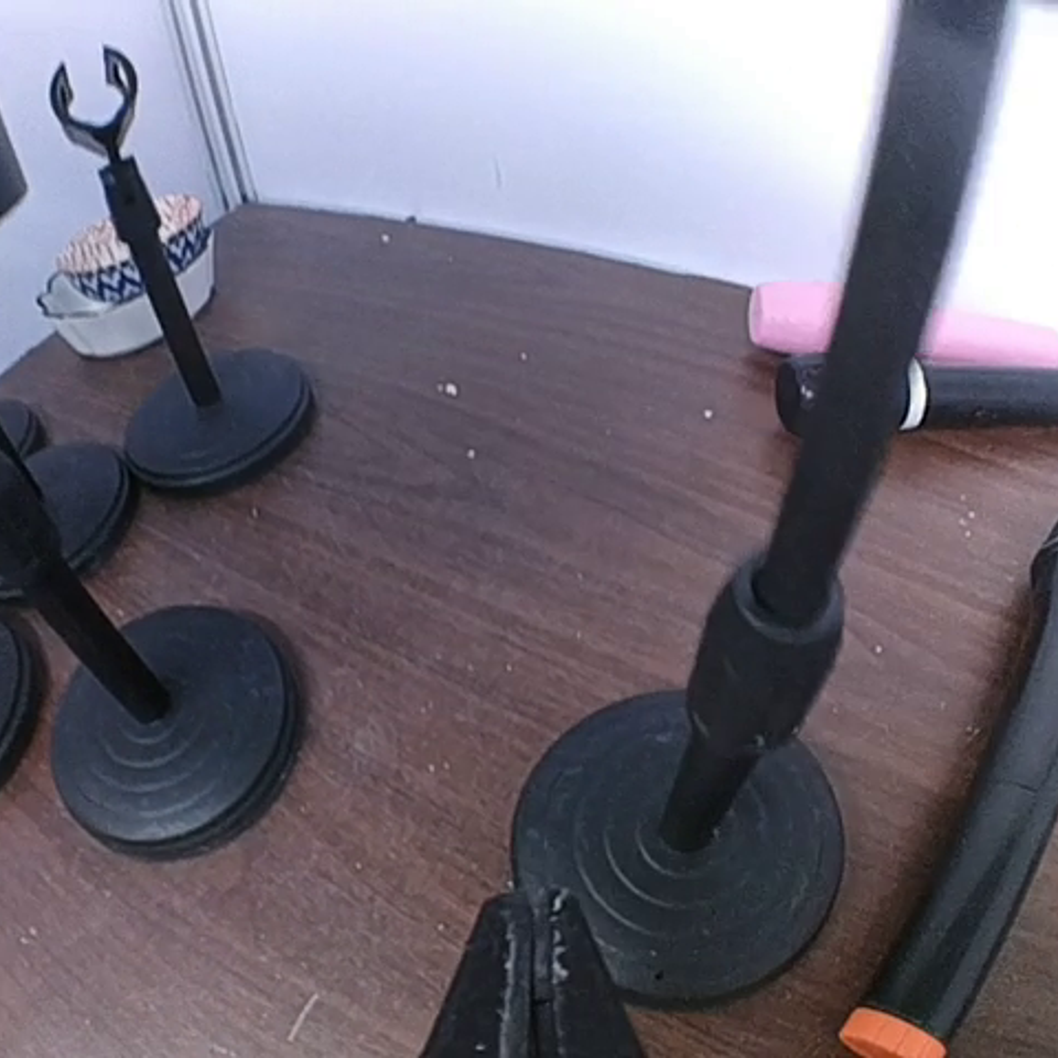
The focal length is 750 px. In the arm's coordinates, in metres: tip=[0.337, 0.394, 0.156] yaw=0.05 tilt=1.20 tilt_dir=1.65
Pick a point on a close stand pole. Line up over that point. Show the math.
Close stand pole: pixel (873, 287)
Where the gripper would land: (570, 1028)
Offset right in the picture ~ 0.046 m
Offset up in the picture ~ 0.047 m
Picture right, in the arm's axes = (cos(yaw), sin(yaw)) = (cos(0.05), sin(0.05)) = (0.999, 0.050)
Picture up, in the arm's axes = (-sin(yaw), cos(yaw)) = (-0.050, 0.999)
Move = offset right * picture right + offset up * picture up = 0.046 * (0.999, 0.050) + 0.047 * (-0.050, 0.999) = (0.044, 0.049) m
Target = tip + move = (0.337, 0.394) + (0.044, 0.049) = (0.381, 0.443) m
Length of the move = sqrt(0.044**2 + 0.049**2) = 0.066 m
Lined up before the move (within 0.02 m)? 0.066 >= 0.02, so no
